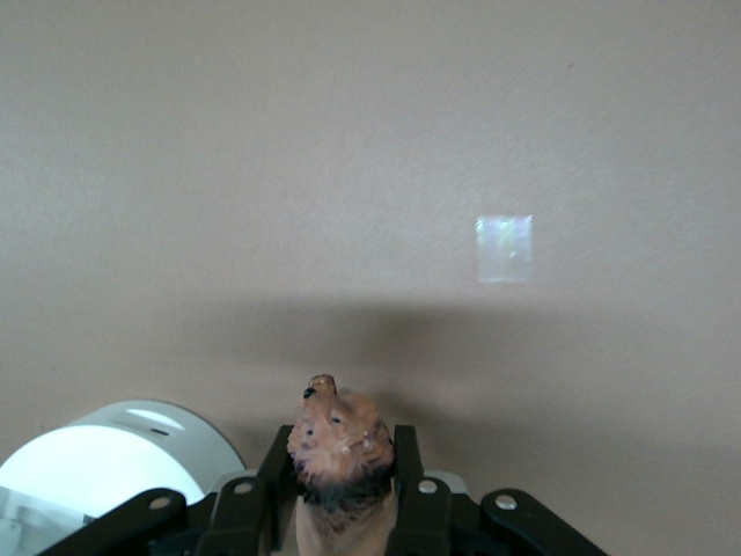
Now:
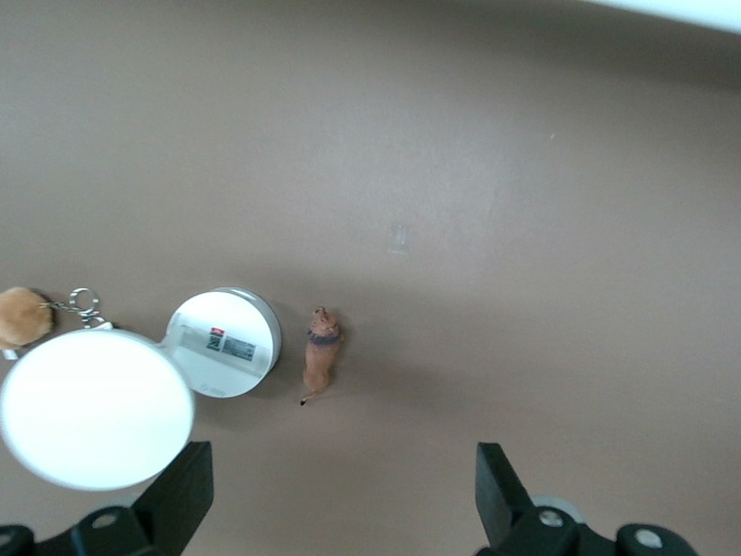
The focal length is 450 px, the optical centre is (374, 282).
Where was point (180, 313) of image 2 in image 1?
[5, 483]
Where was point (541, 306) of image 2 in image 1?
out of view
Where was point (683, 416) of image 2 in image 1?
out of view
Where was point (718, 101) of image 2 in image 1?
out of view
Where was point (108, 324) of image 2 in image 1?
out of view
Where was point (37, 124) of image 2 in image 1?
out of view
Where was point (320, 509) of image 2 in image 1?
out of view
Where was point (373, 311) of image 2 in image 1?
[462, 424]
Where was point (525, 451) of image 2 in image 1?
out of view
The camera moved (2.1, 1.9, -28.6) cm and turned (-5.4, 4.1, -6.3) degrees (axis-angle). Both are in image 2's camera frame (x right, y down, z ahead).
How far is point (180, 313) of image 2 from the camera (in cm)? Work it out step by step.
Match in image 1: (5, 483)
Lens distortion: small
With the camera's turn undone = (5, 483) rotated by (5.4, -4.1, 6.3) degrees = (-57, 401)
Shift in x = -57 − 180 = -237 px
Pixels from centre = -57 − 374 = -431 px
Depth = (focal length × move right − pixels from centre × move ahead) ÷ shift = (450 × 2.1 − (-431) × (-28.6)) ÷ (-237) = (945 − 12326.6) ÷ (-237) = -11381.6 ÷ (-237) = 48.0 cm
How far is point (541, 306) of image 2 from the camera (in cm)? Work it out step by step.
Match in image 1: out of view, so can't triangulate
Depth by eye ≈ 49.8 cm
